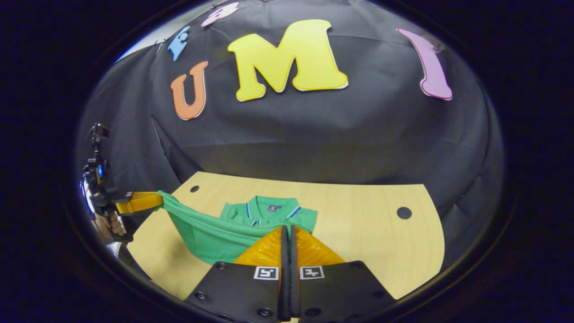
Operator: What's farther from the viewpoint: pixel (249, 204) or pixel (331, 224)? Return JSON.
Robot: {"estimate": "pixel (249, 204)"}
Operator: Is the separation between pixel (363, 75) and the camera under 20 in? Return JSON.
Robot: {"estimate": true}
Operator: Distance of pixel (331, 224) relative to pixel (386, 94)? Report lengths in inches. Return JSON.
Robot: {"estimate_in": 16}
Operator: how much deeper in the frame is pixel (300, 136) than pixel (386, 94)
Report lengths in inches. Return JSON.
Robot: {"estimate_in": 6}
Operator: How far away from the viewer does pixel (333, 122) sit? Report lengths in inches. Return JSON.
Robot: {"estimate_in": 14}
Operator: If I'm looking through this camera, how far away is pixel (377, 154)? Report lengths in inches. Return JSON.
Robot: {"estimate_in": 15}
